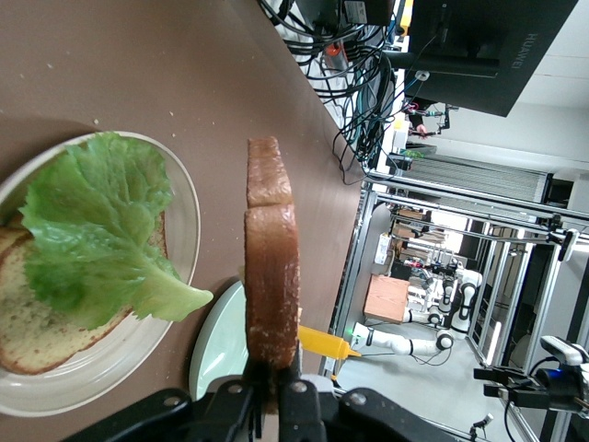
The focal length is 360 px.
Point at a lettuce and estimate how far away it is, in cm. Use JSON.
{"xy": [95, 204], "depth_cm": 21.7}
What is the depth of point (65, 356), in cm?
23.9
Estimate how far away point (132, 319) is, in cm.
30.9
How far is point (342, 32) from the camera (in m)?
0.56
